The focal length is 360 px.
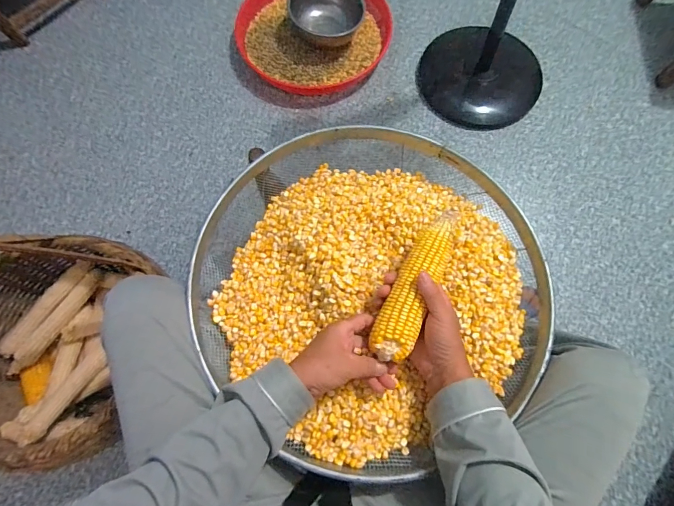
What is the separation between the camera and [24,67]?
44.93 inches

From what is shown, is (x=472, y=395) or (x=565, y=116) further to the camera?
(x=565, y=116)

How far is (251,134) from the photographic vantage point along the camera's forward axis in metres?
1.065

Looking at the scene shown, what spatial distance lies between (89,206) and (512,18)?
1.380m

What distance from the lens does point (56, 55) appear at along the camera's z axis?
115.4 centimetres

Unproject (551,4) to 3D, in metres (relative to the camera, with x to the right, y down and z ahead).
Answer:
(0.687, -0.795, 1.168)

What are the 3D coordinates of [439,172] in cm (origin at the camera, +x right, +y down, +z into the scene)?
(28.6, -22.3, 101.6)

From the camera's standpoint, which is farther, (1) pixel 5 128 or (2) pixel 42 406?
(1) pixel 5 128

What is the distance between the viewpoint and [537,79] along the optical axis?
1.083m

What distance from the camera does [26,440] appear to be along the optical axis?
59.5 centimetres

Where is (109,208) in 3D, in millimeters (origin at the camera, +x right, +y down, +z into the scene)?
(-624, -122, 998)

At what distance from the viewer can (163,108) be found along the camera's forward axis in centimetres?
109.9

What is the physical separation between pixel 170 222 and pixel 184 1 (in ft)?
2.627

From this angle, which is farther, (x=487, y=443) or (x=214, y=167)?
(x=214, y=167)

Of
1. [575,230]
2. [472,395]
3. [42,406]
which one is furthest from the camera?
[575,230]

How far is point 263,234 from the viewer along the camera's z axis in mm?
596

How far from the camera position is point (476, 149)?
1.028 m

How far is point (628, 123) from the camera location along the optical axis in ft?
3.417

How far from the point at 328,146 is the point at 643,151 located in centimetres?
87.6

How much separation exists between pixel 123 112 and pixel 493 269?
1.118 meters

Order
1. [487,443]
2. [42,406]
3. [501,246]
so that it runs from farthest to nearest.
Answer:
[42,406]
[501,246]
[487,443]

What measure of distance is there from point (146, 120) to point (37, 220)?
0.403 m

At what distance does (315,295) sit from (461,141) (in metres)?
0.740
